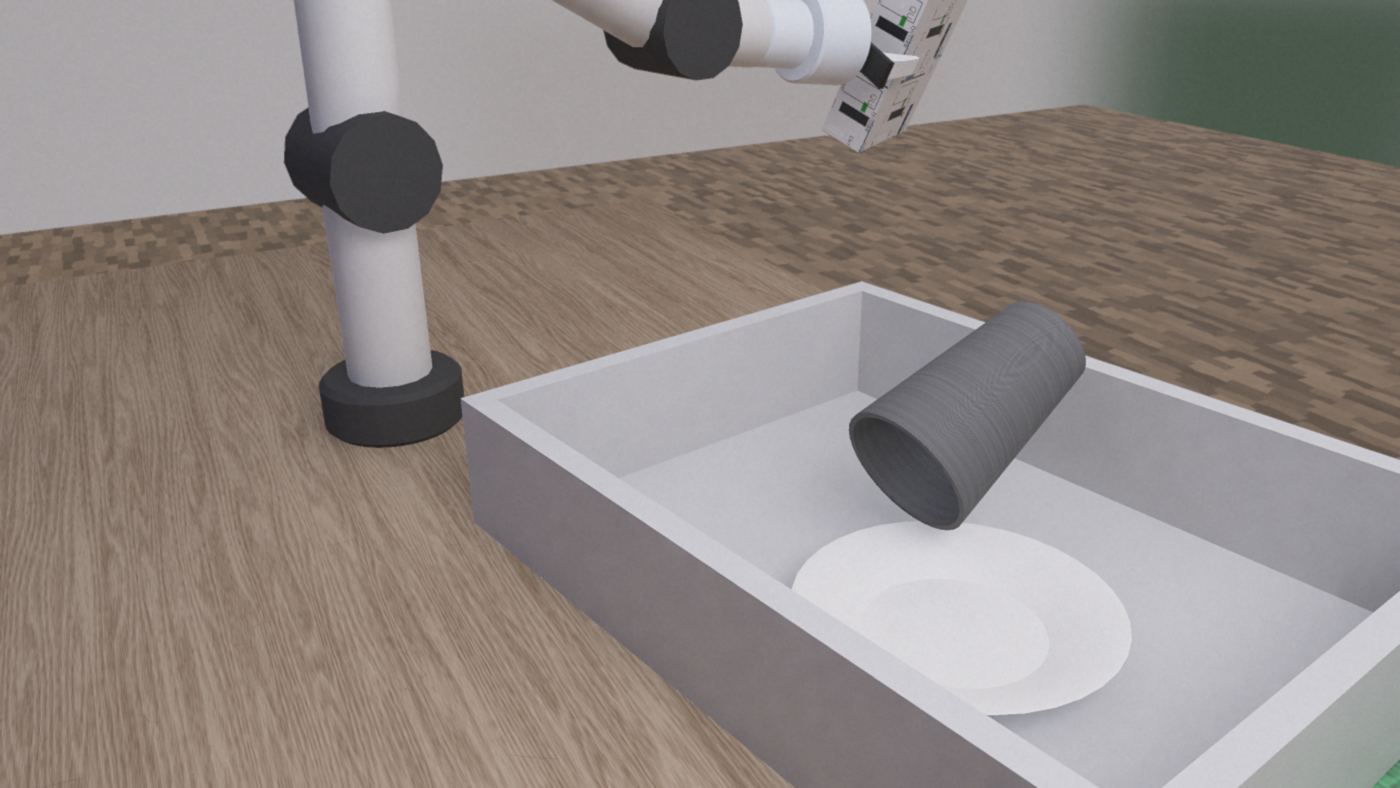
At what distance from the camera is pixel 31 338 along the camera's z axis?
35.18 inches

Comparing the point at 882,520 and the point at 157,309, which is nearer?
the point at 882,520

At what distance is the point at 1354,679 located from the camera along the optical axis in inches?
14.74

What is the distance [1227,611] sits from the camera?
1.747 ft

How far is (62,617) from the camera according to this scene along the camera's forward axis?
1.788ft

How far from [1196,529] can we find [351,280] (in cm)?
50.0

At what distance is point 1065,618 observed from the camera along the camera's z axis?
20.25 inches

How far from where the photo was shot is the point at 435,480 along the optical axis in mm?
668

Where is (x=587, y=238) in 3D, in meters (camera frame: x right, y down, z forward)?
(-0.113, -0.156, 1.133)

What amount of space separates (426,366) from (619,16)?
0.26 meters

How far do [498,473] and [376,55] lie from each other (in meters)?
0.25

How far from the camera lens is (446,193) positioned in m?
4.60

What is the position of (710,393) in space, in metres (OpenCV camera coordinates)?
(0.006, 0.000, 0.686)

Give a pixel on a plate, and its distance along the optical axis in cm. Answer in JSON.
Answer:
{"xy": [975, 611], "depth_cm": 52.8}

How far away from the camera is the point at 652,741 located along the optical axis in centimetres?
46.0

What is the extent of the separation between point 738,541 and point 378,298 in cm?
27.1

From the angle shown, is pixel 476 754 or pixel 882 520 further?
pixel 882 520

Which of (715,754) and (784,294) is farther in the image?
(784,294)
